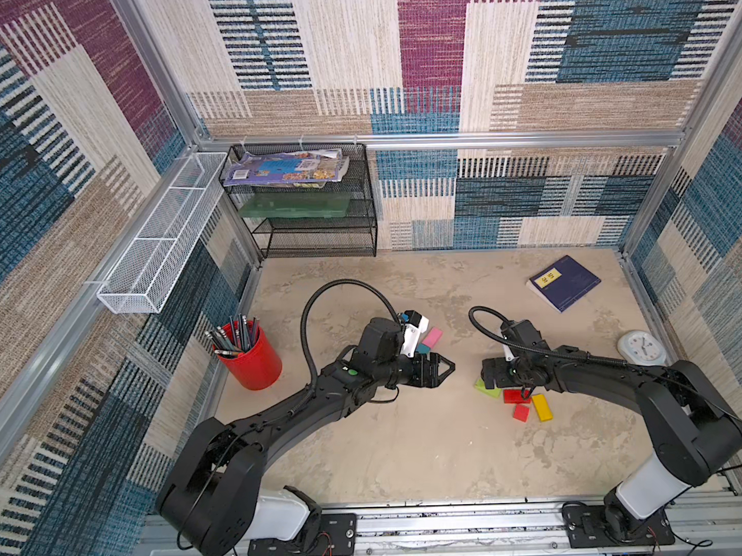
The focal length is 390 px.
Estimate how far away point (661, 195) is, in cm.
109.1
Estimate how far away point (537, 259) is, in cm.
121.2
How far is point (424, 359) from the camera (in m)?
0.742
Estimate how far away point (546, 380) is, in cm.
68.9
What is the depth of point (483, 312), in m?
0.843
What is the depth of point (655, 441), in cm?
49.5
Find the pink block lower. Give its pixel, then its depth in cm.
(433, 335), 103.4 cm
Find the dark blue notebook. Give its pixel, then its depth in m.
(565, 281), 1.148 m
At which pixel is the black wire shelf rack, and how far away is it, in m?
(294, 200), 1.039 m
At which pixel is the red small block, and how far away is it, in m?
(521, 412), 0.905 m
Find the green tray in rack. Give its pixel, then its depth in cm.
(312, 205), 102.9 cm
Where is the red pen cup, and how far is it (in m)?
(240, 345), 0.903 m
